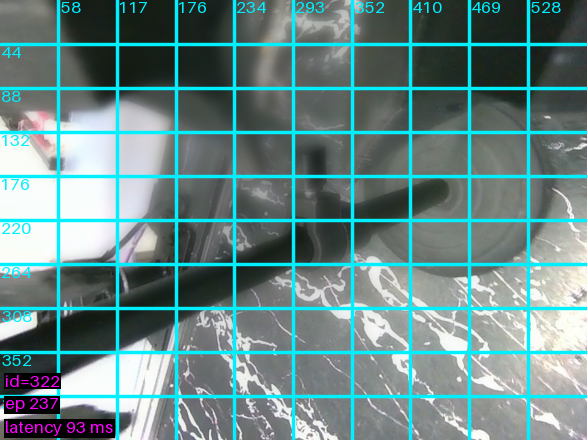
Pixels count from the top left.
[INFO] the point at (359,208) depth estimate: 138 millimeters.
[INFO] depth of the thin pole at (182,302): 91 millimeters.
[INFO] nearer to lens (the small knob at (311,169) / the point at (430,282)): The small knob at (311,169).
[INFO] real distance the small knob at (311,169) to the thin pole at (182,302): 55 millimeters.
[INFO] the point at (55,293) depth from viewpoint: 69 millimeters.
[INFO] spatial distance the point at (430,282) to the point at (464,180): 74 millimeters.
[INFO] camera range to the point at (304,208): 118 millimeters.
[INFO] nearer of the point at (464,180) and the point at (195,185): The point at (464,180).
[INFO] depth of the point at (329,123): 302 millimeters.
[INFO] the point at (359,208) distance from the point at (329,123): 181 millimeters.
